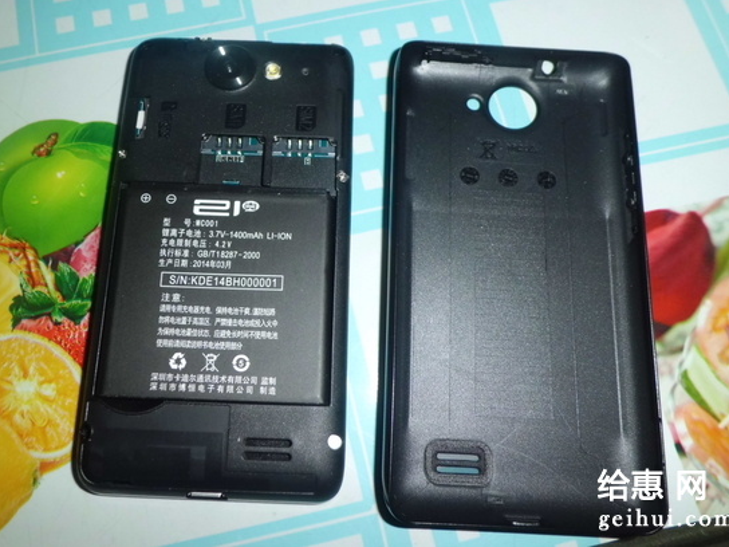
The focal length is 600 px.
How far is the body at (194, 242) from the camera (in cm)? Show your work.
Opposite edges: (227, 42), (206, 499)
Real size ≈ 11.2 cm
Size in the image = √((227 − 206)² + (499 − 42)²) = 457 px
Depth = focal length × real size ÷ size in the image = 600 × 11.2 ÷ 457 = 14.7 cm
